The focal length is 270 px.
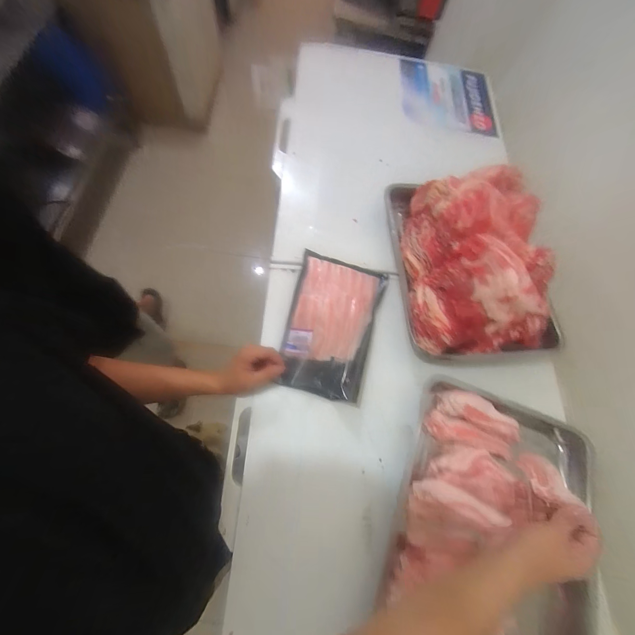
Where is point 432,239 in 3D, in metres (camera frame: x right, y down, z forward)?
(0.245, -0.166, 0.581)

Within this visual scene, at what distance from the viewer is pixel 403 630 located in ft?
0.98

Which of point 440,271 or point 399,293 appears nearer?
point 440,271

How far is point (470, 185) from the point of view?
1.717 feet

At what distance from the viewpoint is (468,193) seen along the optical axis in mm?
518

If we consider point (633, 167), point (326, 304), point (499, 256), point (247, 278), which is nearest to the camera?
point (499, 256)

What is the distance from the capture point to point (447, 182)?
1.782 ft

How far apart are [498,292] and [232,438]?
0.54 metres

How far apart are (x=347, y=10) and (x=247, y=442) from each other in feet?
7.94

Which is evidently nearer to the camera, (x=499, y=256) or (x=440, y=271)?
(x=499, y=256)

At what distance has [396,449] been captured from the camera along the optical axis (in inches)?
20.07

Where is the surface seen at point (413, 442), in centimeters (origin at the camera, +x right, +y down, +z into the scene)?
(18.0, 23.6, 51.4)

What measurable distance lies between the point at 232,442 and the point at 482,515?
440 millimetres

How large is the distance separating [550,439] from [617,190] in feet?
2.27

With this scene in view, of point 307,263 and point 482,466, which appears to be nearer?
point 482,466

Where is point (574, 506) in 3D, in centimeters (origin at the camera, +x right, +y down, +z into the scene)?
(33.7, 24.7, 35.8)

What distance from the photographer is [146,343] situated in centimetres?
87.8

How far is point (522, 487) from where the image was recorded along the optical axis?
39.4cm

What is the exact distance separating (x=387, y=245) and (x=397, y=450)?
446 millimetres

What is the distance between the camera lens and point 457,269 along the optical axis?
50.4 cm

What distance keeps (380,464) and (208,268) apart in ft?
6.00

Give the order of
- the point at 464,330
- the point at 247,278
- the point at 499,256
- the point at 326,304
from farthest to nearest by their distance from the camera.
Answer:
the point at 247,278 > the point at 326,304 > the point at 464,330 > the point at 499,256

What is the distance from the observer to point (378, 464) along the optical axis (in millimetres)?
503
